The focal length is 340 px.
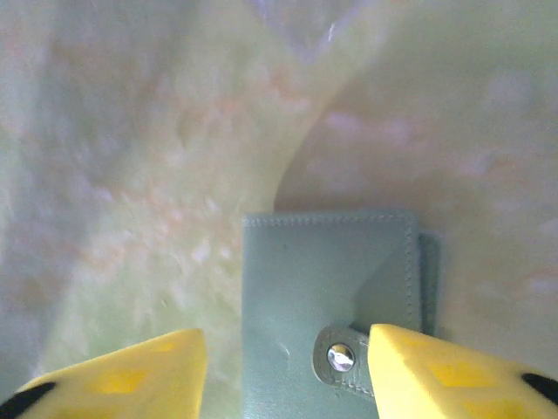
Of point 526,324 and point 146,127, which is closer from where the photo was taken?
point 526,324

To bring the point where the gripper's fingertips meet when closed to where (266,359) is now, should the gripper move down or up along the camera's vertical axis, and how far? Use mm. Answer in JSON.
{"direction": "down", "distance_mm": 28}

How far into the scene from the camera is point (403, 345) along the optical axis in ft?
0.253

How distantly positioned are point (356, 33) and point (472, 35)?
4.3 cm

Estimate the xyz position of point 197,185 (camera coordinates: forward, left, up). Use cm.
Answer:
(17.5, 4.3, 1.3)

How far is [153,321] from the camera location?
0.188 m

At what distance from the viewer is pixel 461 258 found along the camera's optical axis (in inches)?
4.77

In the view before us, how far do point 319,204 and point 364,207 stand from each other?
1.9 centimetres

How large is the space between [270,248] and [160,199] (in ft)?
0.249

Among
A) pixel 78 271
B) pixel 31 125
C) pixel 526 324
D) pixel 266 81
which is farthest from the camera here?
pixel 31 125

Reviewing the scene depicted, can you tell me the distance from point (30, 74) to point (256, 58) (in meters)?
0.195

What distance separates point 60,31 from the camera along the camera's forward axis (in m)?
0.230

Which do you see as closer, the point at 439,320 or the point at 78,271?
the point at 439,320

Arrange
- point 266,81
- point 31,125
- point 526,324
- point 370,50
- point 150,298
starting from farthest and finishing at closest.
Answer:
point 31,125 > point 150,298 > point 266,81 > point 370,50 > point 526,324

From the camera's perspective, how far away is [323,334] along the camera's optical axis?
131mm

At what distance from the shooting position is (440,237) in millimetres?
124

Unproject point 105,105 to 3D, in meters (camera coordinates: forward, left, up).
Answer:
(0.209, 0.109, 0.065)

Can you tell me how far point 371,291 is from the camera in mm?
128

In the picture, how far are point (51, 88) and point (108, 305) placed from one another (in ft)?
0.511

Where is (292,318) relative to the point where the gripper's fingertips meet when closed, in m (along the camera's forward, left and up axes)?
(0.048, -0.003, -0.008)

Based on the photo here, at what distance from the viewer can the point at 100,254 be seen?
20.9 cm

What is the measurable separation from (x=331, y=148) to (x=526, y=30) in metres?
0.077

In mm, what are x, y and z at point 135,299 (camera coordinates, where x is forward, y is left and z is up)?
(195, 84, -52)

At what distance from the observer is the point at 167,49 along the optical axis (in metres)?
0.186

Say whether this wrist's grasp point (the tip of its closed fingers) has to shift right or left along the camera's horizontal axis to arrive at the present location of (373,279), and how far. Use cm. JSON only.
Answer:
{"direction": "right", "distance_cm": 3.3}

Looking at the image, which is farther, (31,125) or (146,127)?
(31,125)

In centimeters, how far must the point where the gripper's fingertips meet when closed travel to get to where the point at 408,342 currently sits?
3.2
